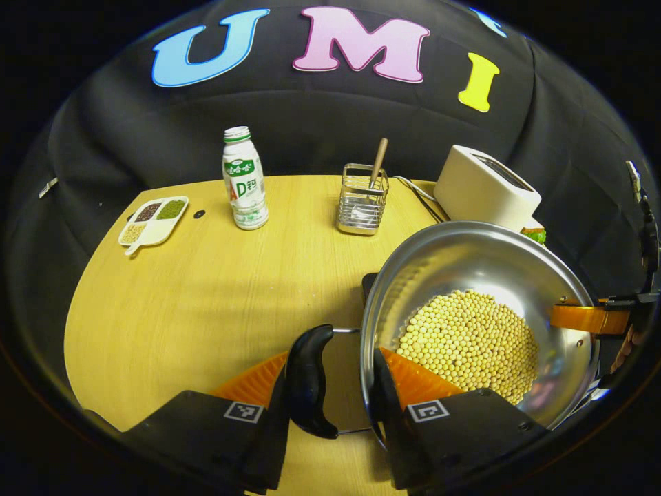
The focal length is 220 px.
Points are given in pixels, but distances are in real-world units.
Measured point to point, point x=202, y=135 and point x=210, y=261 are 17 inches apart.
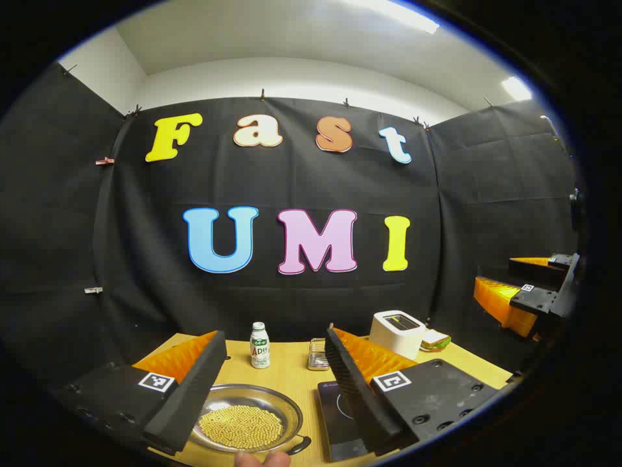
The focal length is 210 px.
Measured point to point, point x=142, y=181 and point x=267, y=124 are 28 inches apart.
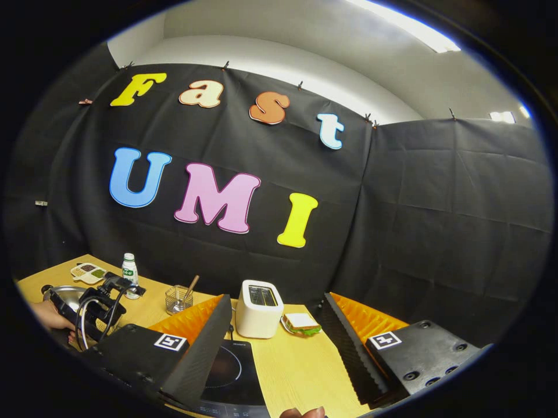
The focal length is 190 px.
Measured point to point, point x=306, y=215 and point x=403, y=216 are 23 inches apart.
